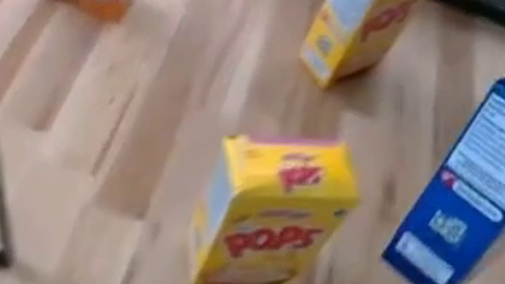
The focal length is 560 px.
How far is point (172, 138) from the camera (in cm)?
44.5
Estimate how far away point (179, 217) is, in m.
0.412
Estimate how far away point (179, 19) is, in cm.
50.9
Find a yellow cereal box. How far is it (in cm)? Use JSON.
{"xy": [279, 200], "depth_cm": 29.4}
